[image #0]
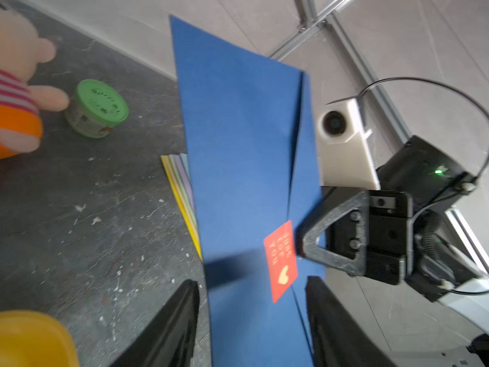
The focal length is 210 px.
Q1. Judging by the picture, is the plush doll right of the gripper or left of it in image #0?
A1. Left.

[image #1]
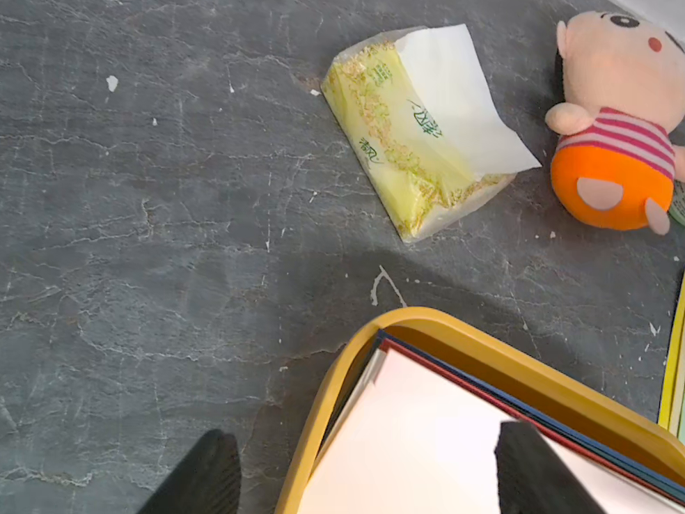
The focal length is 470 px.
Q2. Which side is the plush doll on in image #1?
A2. Right.

